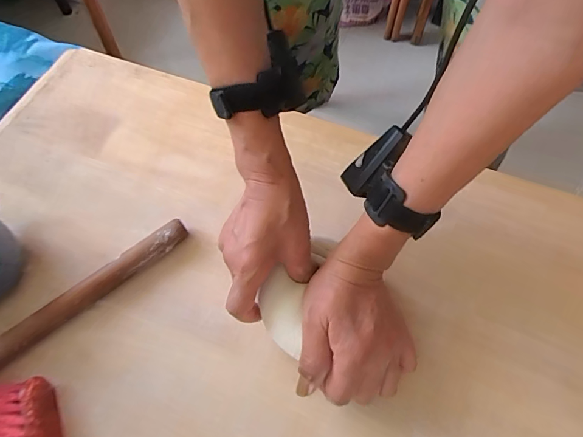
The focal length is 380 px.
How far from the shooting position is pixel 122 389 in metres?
0.36

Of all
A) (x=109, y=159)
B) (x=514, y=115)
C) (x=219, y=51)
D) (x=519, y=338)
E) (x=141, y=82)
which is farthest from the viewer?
(x=141, y=82)

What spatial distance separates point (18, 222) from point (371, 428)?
442 mm

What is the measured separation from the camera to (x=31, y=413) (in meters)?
0.33

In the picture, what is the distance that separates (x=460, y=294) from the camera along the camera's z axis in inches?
15.59

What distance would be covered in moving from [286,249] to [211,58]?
16.3 centimetres

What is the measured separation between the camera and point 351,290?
1.050 feet

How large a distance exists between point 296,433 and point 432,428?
0.12 metres

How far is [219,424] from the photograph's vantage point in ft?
1.13

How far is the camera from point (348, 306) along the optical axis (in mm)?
312

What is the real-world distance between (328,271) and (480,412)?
0.18m

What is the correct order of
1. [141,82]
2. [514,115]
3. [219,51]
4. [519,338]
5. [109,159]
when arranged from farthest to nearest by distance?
1. [141,82]
2. [109,159]
3. [519,338]
4. [219,51]
5. [514,115]

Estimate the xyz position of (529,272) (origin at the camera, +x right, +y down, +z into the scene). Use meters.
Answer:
(0.249, 0.056, 0.401)

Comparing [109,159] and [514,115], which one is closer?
[514,115]

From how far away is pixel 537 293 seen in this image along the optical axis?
0.39 m

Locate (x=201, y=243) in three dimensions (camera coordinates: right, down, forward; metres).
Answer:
(-0.100, 0.028, 0.426)

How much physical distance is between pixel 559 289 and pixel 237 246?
32.6 cm

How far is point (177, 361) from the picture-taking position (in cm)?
37.1

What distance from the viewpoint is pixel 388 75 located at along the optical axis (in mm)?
1214

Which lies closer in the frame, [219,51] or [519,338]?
[219,51]

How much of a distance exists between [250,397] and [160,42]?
1.36 meters

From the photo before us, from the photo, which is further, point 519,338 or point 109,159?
point 109,159

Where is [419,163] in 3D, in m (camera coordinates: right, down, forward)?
(0.091, -0.040, 0.274)
